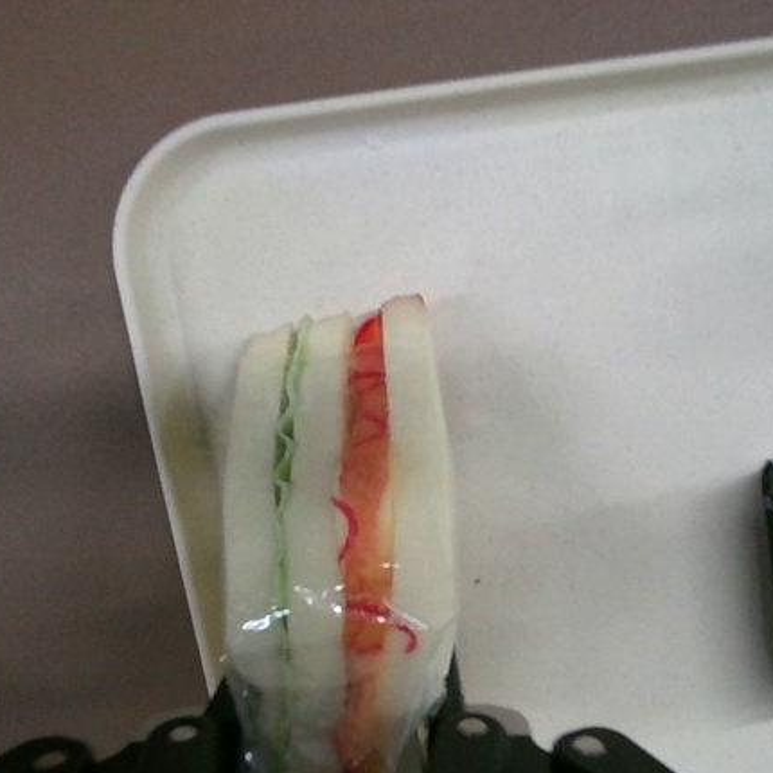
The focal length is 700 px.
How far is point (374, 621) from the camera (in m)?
0.124
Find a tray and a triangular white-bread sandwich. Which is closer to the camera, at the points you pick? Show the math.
Tray: at (707, 261), depth ≈ 19.2 cm
Triangular white-bread sandwich: at (338, 466), depth ≈ 13.7 cm
Depths: 13.7 < 19.2
Answer: triangular white-bread sandwich
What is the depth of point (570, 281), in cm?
19.1
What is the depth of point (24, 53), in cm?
17.7
